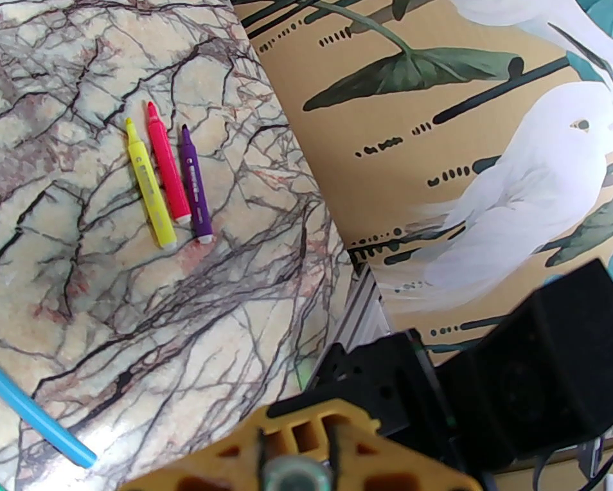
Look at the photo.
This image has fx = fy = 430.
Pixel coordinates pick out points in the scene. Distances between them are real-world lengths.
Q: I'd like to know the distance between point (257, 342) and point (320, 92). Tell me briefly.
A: It's about 41.5 cm.
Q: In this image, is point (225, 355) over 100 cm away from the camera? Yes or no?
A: No.
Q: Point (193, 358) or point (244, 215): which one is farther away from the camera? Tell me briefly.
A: Point (244, 215) is farther.
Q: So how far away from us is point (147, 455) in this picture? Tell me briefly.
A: I'd estimate 28.4 cm.
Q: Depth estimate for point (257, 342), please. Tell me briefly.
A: 44.0 cm from the camera.
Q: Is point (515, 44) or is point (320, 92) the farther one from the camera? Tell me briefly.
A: My answer is point (320, 92).
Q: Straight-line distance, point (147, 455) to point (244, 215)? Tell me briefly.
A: Roughly 28.1 cm.
